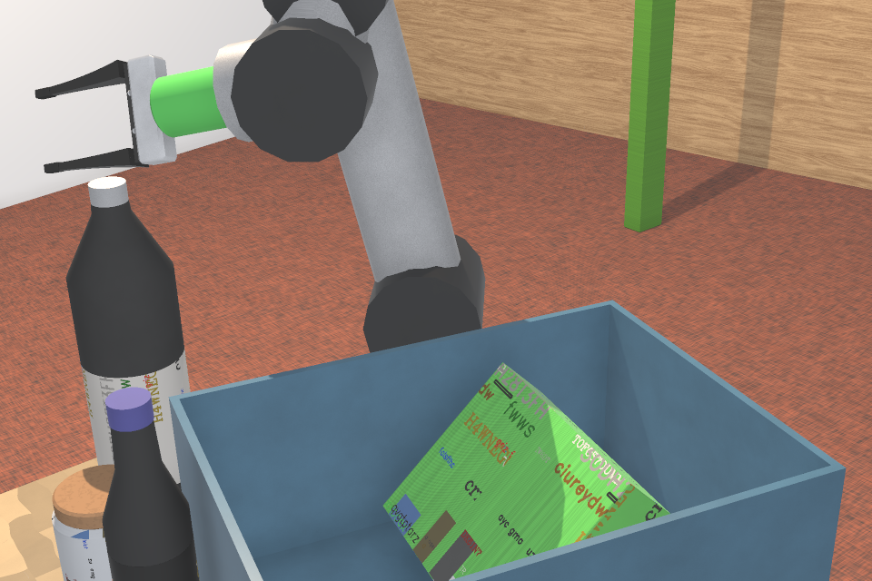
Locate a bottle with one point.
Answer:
[126, 317]

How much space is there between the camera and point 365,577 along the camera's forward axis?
93.9 cm

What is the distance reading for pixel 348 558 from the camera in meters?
0.96

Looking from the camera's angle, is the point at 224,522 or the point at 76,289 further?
the point at 76,289

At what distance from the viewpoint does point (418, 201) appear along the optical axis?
40.33 inches

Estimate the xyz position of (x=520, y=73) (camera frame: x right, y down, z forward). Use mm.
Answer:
(330, -843, 4424)

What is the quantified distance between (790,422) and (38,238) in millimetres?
2256

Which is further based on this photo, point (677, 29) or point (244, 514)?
point (677, 29)

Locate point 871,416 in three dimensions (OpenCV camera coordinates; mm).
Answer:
(919, 265, 2400)

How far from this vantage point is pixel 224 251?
10.856ft

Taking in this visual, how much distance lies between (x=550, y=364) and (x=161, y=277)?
0.35 m

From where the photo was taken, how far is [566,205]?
11.788 ft

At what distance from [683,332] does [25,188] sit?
2.22 m

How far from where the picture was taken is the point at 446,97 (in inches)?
185.67

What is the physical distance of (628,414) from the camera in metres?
1.02

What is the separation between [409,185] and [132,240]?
0.810 ft

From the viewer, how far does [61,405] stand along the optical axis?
252.0 centimetres

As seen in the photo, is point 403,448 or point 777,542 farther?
point 403,448
